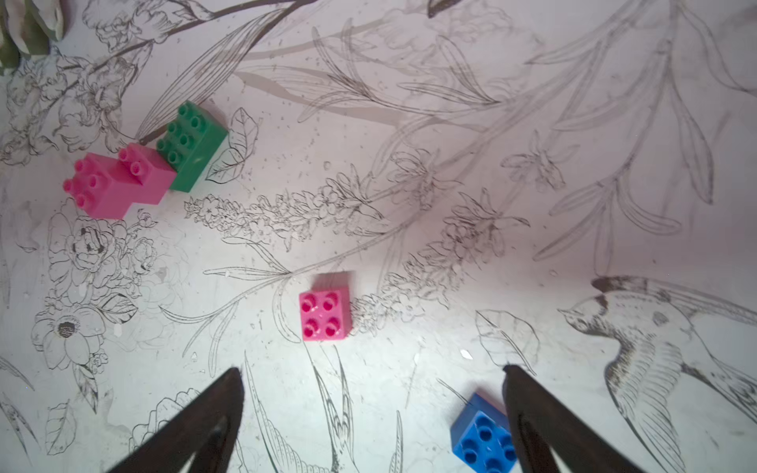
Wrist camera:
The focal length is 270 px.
Give the two-axis move, ignoring depth, that centers the gripper on the blue brick at column 479, row 432. (Unit: m)
Answer: right: 0.06 m and down: 0.09 m
Give the two-axis move, ignoring depth, that centers the gripper on the green lego brick at column 192, row 138. (Unit: m)
Answer: left: 0.15 m and up: 0.05 m
how far forward must the claw go to be level with the blue brick at column 479, row 432
(Unit: m)
Answer: 0.03 m
Tell me how much farther the gripper must advance to line up with the green lego brick at column 192, row 138. (Unit: m)
Answer: 0.16 m
Relative to the gripper, how far over to the left or right is the pink brick at column 324, row 306? (Unit: m)
Answer: left: 0.03 m
Robot, how far forward along the gripper's axis is the pink brick at column 324, row 306 from your fingertips? (Unit: m)
Answer: 0.08 m
